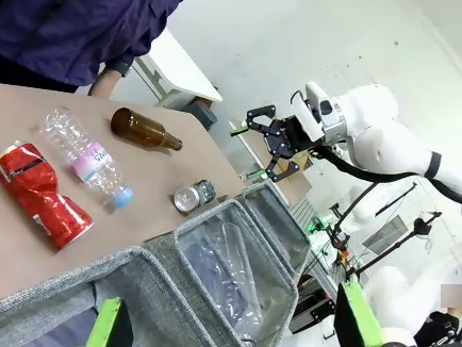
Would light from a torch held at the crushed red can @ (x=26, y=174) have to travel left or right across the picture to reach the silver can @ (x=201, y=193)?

Right.

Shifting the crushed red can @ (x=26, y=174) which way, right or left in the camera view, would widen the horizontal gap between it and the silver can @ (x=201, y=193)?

Left.

